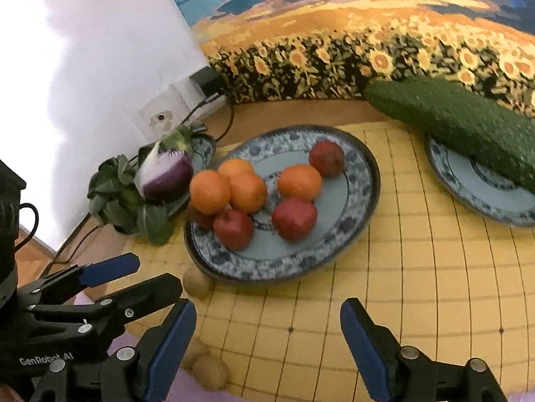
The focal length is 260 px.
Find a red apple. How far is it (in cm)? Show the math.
Location: (233, 227)
Endpoints: (213, 221), (252, 238)
Apparent span = √((252 - 213)² + (238 - 221)²) = 43 px
Actual span ≈ 3.2 cm
Depth = focal length × actual span / apparent span = 260 × 3.2 / 43 = 19.3 cm
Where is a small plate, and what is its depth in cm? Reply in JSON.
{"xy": [346, 202], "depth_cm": 19.0}
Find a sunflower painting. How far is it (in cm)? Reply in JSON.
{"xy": [284, 26], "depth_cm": 23.9}
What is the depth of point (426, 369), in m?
0.060
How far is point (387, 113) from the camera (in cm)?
19.7
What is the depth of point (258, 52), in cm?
29.2
